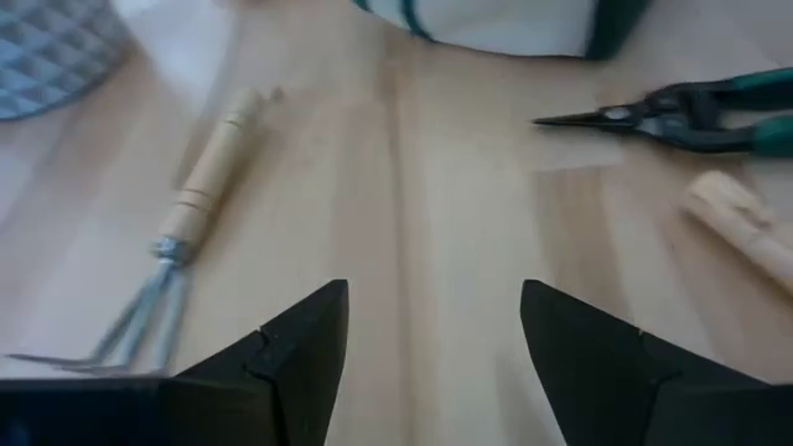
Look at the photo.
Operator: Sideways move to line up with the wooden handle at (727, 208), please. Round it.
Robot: right by 11 cm
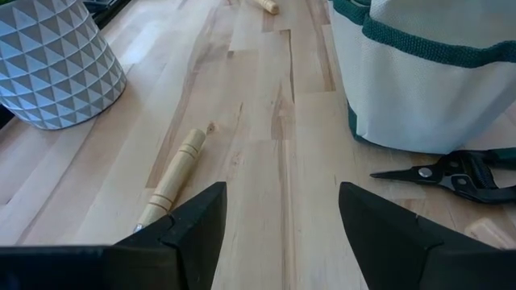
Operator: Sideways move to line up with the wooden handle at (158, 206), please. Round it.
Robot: left by 9 cm
